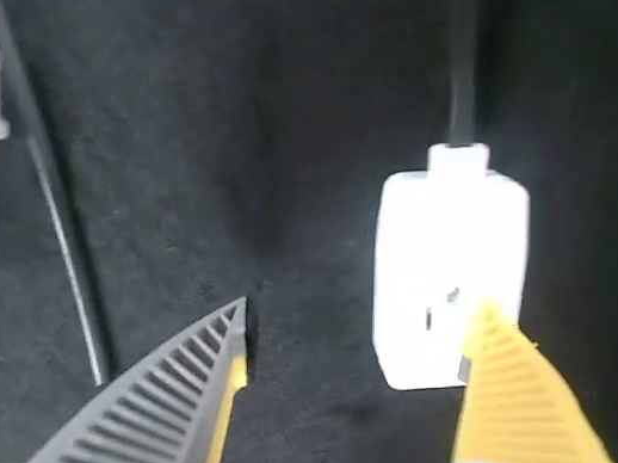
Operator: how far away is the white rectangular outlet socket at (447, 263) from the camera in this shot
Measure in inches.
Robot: 4.9 in
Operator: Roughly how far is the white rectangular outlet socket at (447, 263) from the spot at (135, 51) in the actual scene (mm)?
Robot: 85 mm
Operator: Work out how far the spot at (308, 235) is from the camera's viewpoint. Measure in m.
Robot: 0.136 m
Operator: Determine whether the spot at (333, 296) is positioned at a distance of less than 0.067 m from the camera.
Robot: no
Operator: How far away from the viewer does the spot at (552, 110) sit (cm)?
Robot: 12.6 cm
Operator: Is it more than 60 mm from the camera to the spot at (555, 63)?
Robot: yes
